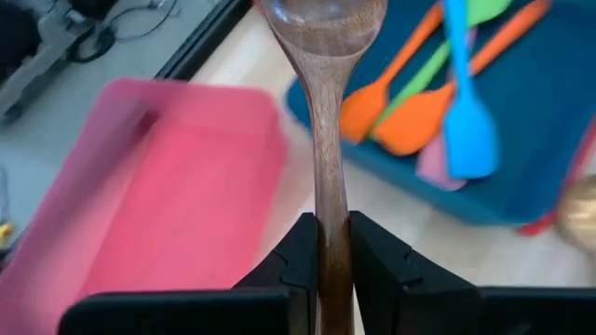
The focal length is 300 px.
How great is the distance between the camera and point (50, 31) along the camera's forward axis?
5.836 ft

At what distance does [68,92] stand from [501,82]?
2237mm

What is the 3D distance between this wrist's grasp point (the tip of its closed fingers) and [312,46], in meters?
0.070

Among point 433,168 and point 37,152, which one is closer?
point 433,168

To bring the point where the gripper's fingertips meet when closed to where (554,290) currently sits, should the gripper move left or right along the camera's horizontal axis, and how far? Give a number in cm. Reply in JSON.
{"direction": "right", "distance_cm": 2.0}

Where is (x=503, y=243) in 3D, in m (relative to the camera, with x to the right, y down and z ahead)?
(0.150, 0.054, 0.221)

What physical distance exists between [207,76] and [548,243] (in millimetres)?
357

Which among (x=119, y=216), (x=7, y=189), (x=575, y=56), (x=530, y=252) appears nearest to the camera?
(x=530, y=252)

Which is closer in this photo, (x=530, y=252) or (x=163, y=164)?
(x=530, y=252)

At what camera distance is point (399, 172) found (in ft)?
0.667

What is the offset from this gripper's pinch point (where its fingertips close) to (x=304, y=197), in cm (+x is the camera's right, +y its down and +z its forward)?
(-0.7, 0.5, 16.5)

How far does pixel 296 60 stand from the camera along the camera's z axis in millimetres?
121

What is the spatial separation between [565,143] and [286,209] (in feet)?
0.742

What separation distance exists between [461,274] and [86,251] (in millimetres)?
347

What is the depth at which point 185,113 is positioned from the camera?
31.0 cm

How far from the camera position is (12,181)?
1.658 meters

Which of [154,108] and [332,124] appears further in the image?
[154,108]

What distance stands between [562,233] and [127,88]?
38.2 centimetres

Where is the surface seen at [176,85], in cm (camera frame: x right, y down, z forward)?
(-11.0, -7.6, 26.7)

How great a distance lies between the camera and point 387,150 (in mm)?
263

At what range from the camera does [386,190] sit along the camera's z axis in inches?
10.13

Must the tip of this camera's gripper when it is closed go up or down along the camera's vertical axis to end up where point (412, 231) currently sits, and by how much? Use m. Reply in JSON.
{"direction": "down", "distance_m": 0.029}

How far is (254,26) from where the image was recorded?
1.186 feet

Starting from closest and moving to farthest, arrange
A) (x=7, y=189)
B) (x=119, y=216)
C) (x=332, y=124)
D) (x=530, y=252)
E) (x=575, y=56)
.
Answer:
1. (x=332, y=124)
2. (x=530, y=252)
3. (x=575, y=56)
4. (x=119, y=216)
5. (x=7, y=189)

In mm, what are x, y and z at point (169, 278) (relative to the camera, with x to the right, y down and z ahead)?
(-122, 100, 277)

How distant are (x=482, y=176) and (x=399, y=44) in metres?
0.154

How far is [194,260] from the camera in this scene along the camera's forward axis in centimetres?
27.7
